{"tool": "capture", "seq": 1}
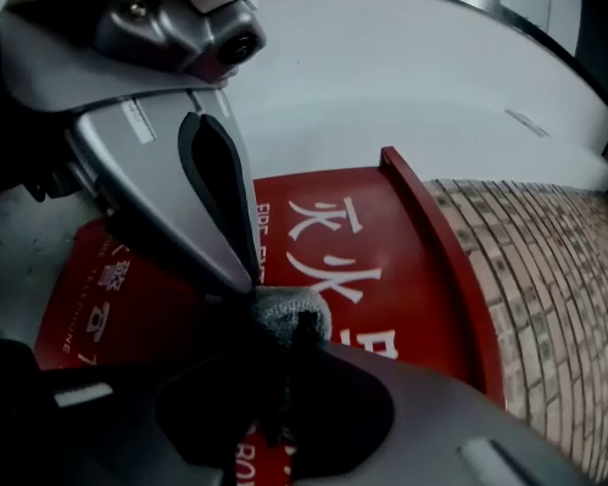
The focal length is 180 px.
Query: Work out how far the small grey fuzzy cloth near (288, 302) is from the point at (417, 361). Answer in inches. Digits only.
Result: 3.4
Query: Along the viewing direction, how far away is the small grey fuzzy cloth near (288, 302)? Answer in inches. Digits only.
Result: 4.0
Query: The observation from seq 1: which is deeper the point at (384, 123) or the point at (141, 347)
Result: point at (384, 123)
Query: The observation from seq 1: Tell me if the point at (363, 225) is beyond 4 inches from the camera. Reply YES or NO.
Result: YES
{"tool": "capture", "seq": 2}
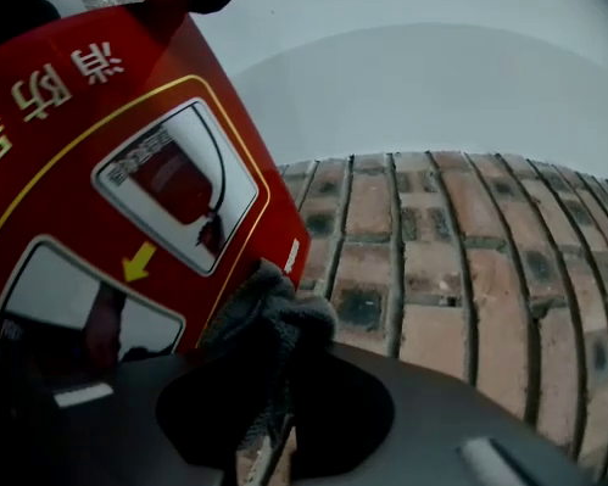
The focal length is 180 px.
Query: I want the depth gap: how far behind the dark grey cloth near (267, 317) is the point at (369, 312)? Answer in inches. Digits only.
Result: 1.6
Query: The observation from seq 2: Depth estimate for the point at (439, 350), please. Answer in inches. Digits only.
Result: 4.2
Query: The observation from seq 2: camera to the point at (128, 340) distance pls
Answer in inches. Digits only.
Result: 1.7
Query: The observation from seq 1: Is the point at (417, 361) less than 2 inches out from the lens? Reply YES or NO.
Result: NO
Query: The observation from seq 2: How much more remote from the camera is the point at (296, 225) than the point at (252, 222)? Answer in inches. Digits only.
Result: 1.9
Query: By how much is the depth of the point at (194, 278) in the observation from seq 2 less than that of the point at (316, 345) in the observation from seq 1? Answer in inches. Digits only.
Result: 0.8
